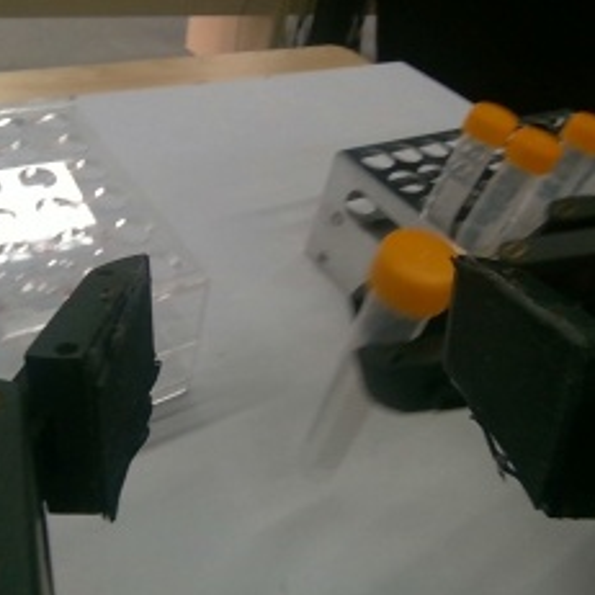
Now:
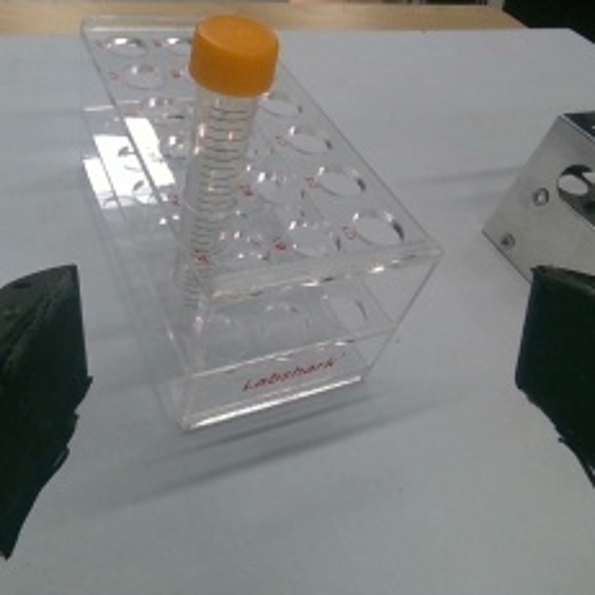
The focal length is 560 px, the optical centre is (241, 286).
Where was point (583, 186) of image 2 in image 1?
[371, 206]
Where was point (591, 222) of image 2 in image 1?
[373, 236]
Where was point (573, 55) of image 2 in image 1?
[402, 86]
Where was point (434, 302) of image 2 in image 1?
[256, 317]
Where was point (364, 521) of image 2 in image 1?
[182, 505]
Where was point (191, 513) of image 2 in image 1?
hidden
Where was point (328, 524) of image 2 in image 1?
[151, 512]
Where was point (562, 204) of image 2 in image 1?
[352, 223]
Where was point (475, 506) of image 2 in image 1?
[278, 480]
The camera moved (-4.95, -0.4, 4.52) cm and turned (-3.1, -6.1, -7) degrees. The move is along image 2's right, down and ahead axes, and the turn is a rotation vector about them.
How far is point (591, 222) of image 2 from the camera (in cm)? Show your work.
Match in image 1: (373, 236)
Lens distortion: small
Corrected for the turn = (373, 236) rotated by (3.1, 6.1, 7) degrees = (446, 224)
Disparity in x = 446 - 591 = -145 px
Pixels from centre = 446 - 241 = 205 px
Depth = (focal length * move right - pixels from centre * move ahead) / disparity = (560 * (-4.95) - 205 * 4.52) / (-145) = (-2772 - 926.6) / (-145) = -3698.6 / (-145) = 25.5 cm
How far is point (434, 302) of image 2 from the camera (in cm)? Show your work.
Match in image 1: (256, 317)
Lens distortion: small
Corrected for the turn = (256, 317) rotated by (3.1, 6.1, 7) degrees = (314, 292)
Disparity in x = 314 - 434 = -120 px
Pixels from centre = 314 - 241 = 73 px
Depth = (focal length * move right - pixels from centre * move ahead) / disparity = (560 * (-4.95) - 73 * 4.52) / (-120) = (-2772 - 329.96) / (-120) = -3101.96 / (-120) = 25.8 cm
